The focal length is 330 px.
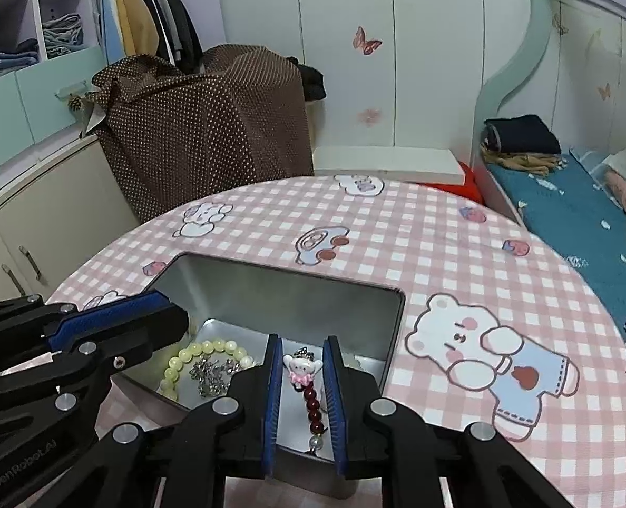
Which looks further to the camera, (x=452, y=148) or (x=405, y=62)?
(x=452, y=148)

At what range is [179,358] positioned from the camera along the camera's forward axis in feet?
0.682

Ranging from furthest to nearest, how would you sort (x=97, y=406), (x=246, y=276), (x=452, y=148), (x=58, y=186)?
(x=452, y=148)
(x=58, y=186)
(x=246, y=276)
(x=97, y=406)

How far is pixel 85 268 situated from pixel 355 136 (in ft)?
4.393

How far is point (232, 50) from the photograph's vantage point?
3.489ft

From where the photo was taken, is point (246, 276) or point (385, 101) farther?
point (385, 101)

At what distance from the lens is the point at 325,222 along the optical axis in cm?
34.5

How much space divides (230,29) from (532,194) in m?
1.413

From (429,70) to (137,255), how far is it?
136.2cm

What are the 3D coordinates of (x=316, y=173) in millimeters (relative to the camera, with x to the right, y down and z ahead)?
(17, -320, 1269)

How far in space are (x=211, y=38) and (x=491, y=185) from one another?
133.0cm

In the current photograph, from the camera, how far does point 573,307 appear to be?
0.692ft

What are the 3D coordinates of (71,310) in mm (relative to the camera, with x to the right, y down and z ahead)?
(-104, 24, 110)

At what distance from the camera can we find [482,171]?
120.4 cm

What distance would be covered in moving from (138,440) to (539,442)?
0.673 ft

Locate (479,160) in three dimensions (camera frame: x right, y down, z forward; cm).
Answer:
(72.8, -41.1, 124.6)

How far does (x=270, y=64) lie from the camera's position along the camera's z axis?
0.900 meters

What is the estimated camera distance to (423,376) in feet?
0.621

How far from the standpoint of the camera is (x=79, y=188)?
74.0 cm

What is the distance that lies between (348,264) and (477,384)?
0.150 metres

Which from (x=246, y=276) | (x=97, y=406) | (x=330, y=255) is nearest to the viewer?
(x=97, y=406)

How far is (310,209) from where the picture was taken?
0.371 metres
